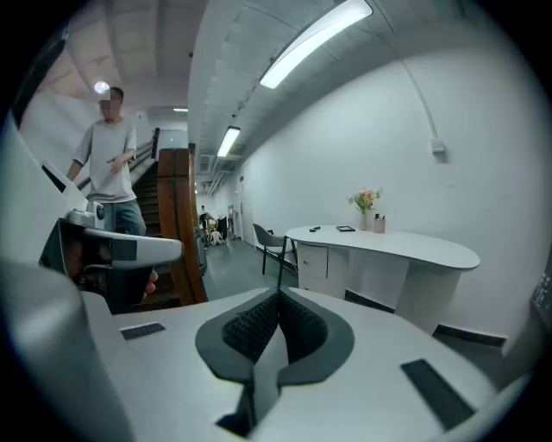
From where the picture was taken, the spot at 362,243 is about 64.1 centimetres away.
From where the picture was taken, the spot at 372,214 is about 91.0 centimetres away.
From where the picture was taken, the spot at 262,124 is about 231.4 centimetres away.
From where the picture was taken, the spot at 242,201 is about 370.0 centimetres away.
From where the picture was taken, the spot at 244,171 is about 332.6 centimetres away.
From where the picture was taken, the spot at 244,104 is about 163.9 centimetres away.
